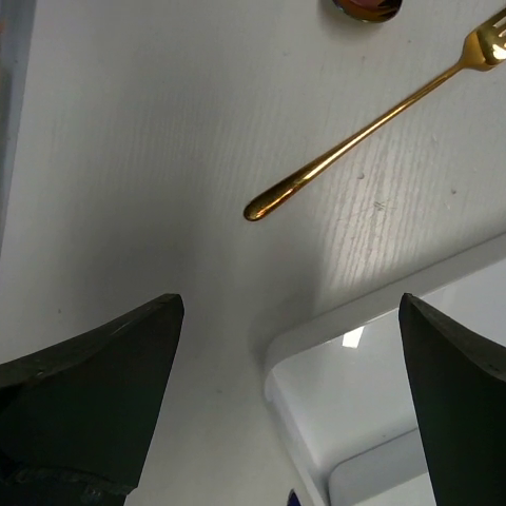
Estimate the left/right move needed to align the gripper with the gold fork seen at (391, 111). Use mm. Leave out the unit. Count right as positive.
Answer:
+53
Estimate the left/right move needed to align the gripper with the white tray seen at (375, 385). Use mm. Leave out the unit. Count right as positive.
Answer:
+48
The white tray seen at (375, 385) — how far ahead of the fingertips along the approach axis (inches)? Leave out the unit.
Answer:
0.7
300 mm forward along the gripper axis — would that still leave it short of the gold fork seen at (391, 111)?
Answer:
no
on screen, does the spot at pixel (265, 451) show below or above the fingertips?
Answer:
below
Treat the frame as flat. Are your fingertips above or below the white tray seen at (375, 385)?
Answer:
above
